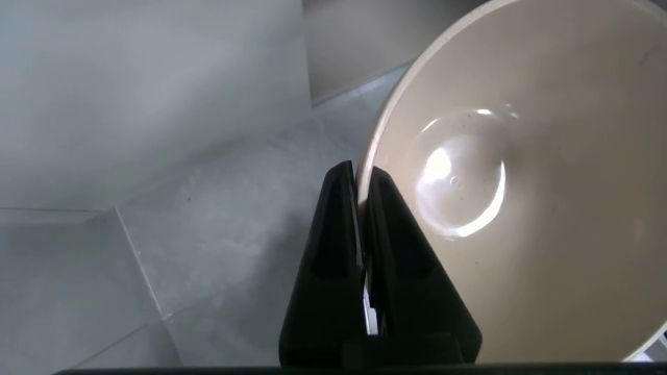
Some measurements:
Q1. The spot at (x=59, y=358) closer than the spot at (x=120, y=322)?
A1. yes

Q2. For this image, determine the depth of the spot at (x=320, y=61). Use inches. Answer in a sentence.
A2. The z-distance from the camera to the spot at (x=320, y=61) is 23.5in.

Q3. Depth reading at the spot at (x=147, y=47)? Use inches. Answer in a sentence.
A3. The spot at (x=147, y=47) is at a depth of 10.3in.

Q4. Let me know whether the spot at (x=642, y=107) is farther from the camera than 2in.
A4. yes

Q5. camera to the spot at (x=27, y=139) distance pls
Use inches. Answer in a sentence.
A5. Relative to the camera, the spot at (x=27, y=139) sits at a depth of 11.6in.

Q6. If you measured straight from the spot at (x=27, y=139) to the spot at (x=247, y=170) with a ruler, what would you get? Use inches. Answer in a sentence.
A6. The actual distance between the spot at (x=27, y=139) and the spot at (x=247, y=170) is close to 16.7in.

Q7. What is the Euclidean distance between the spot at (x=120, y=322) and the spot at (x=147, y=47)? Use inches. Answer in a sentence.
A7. From the spot at (x=120, y=322) to the spot at (x=147, y=47) it is 19.2in.

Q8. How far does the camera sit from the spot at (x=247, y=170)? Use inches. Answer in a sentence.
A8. From where the picture was taken, the spot at (x=247, y=170) is about 27.9in away.

